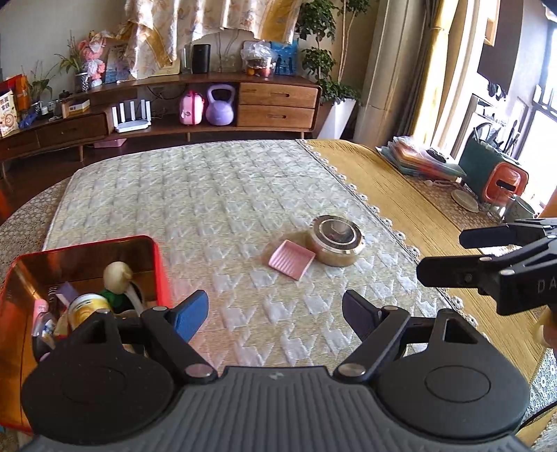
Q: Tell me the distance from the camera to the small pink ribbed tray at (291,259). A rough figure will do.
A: It's about 12 inches away.
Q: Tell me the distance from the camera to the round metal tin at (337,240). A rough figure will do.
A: It's about 12 inches away.
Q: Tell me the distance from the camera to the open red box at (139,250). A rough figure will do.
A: It's about 9 inches away.
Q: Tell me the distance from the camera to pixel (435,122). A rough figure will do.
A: It's about 56 inches away.
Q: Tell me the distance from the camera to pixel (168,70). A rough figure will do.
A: It's about 53 inches away.
